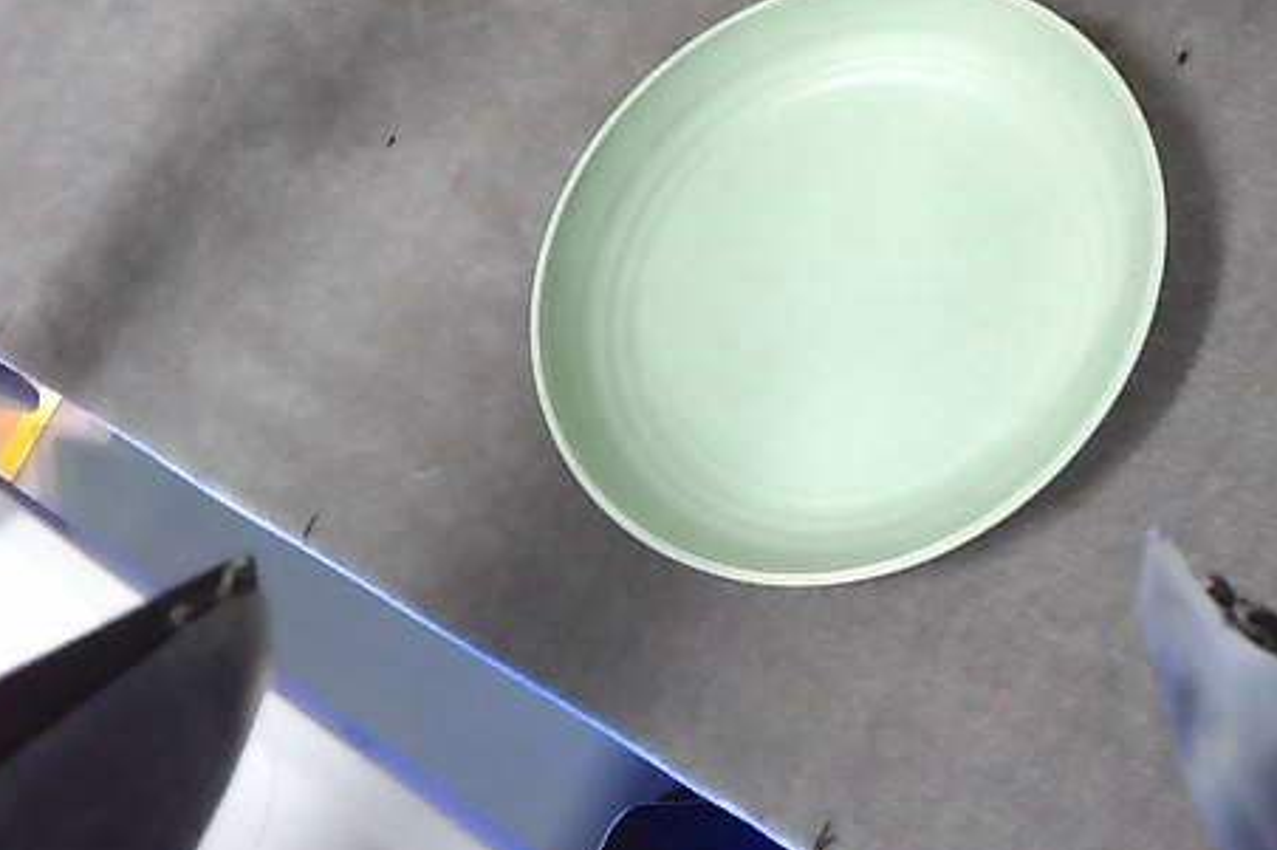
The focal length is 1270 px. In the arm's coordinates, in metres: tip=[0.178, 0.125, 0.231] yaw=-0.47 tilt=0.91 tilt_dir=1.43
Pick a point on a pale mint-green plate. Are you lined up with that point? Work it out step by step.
Pale mint-green plate: at (848, 286)
Going straight down, the gripper lands at: (1053, 833)
Offset right in the picture ≈ -0.044 m
Offset up in the picture ≈ 0.161 m
Picture right, in the arm's axes = (cos(yaw), sin(yaw)) = (cos(-0.47), sin(-0.47)) = (0.892, -0.453)
Picture up, in the arm's axes = (-sin(yaw), cos(yaw)) = (0.453, 0.892)
Move = offset right × picture right + offset up × picture up = -0.044 × (0.892, -0.453) + 0.161 × (0.453, 0.892) = (0.034, 0.164) m
Goal = tip + move = (0.178, 0.125) + (0.034, 0.164) = (0.212, 0.289) m
Length of the move = √(0.034² + 0.164²) = 0.167 m
Lined up (within 0.02 m)? 0.167 ≥ 0.02, so no
